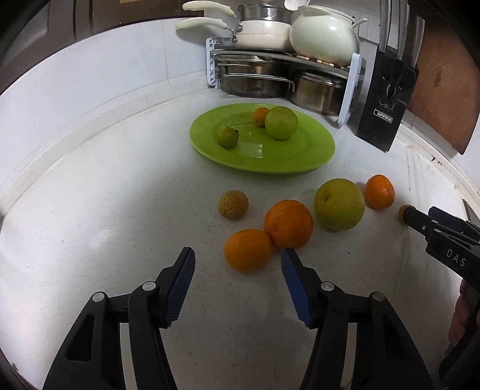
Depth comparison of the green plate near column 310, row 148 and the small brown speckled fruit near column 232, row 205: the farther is the green plate.
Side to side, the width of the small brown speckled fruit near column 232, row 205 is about 28 mm.
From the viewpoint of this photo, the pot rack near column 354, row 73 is 215 mm away.
